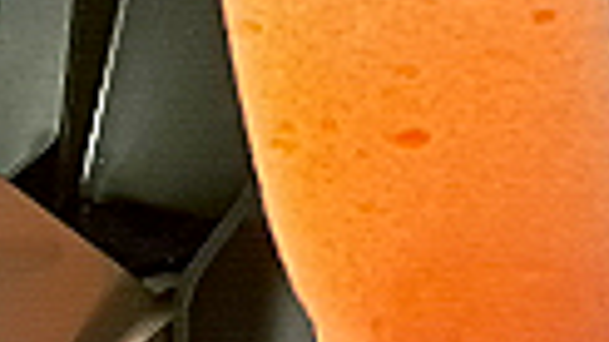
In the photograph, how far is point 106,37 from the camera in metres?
0.366

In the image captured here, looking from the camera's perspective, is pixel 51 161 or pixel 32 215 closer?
pixel 32 215

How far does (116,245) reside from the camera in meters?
0.299

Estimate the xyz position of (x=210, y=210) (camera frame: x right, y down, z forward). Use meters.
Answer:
(-0.066, 0.028, 0.312)

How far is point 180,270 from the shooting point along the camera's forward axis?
10.32 inches

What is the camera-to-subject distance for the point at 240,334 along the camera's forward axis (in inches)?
9.51

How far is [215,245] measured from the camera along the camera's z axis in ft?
0.775

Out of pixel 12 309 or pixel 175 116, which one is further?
pixel 175 116

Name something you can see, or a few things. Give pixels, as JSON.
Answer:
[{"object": "orange sponge", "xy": [438, 146]}]

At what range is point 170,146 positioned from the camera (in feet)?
1.091

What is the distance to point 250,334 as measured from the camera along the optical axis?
0.800ft

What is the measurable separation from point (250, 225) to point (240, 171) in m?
0.063

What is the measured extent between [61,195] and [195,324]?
204 millimetres

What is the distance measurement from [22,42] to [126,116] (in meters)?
0.122

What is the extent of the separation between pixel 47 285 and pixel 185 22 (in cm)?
21.3

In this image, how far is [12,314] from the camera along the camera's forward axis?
187 millimetres

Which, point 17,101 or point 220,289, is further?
point 17,101

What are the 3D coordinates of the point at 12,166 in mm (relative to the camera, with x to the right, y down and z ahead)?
(-256, -5, 398)
